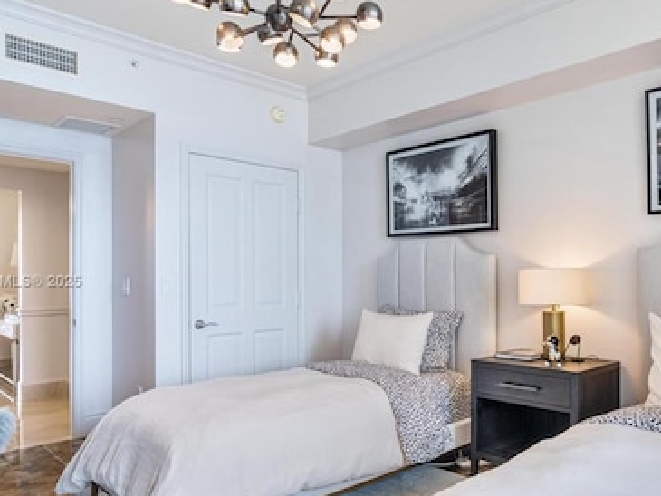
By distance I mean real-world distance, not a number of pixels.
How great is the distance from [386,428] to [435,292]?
51.8 inches

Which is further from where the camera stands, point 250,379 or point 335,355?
point 335,355

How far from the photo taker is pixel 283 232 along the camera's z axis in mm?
4775

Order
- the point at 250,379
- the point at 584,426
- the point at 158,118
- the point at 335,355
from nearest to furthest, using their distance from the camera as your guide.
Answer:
the point at 584,426
the point at 250,379
the point at 158,118
the point at 335,355

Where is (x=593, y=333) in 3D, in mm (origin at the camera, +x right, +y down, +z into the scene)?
(1560, 510, 3174)

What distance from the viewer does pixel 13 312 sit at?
25.2 ft

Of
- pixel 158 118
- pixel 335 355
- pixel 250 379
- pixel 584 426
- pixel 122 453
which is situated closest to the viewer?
pixel 584 426

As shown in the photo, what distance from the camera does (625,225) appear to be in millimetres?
3028

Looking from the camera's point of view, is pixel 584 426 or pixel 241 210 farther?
pixel 241 210

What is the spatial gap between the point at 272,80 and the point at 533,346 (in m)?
2.81

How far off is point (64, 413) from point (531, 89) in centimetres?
486

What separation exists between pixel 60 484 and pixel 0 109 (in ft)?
8.13

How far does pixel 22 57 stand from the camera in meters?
3.68

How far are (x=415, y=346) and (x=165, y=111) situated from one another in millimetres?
2343

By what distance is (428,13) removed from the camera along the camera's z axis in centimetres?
335

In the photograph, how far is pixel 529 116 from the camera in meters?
3.58

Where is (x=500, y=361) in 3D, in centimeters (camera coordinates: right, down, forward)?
(98, 65, 314)

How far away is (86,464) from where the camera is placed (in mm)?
3010

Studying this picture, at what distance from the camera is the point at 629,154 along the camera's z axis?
3029 millimetres

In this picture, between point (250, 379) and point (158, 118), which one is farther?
point (158, 118)

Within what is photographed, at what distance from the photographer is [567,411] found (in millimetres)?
2757

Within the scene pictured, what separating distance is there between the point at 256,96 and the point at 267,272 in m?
1.36

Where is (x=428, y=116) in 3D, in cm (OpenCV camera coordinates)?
(69, -91, 398)
